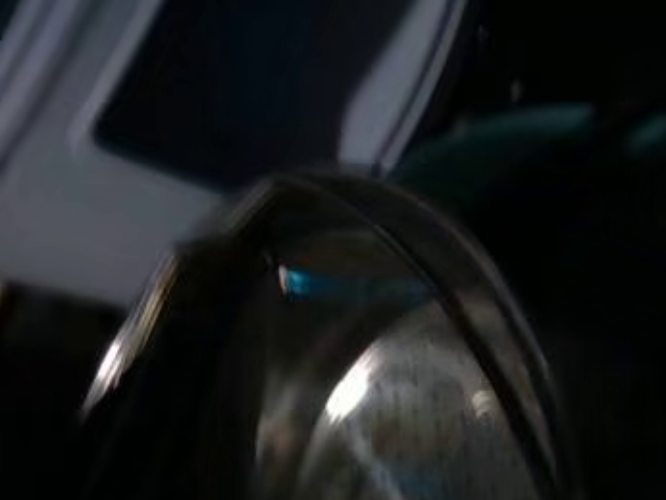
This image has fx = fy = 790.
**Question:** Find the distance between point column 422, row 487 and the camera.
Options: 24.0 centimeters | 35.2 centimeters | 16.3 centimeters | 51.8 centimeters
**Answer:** 16.3 centimeters

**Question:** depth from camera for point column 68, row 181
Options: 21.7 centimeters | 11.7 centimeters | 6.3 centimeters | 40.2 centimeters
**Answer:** 21.7 centimeters

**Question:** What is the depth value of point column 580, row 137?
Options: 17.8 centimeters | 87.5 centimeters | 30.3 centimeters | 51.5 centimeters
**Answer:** 17.8 centimeters

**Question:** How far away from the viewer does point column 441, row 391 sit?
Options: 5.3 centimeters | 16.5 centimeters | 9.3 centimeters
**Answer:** 16.5 centimeters

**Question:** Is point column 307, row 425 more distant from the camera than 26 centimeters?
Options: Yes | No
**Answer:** No

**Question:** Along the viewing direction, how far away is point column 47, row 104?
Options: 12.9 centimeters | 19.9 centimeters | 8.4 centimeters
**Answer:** 19.9 centimeters

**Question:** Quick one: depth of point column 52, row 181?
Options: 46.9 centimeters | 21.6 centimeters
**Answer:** 21.6 centimeters

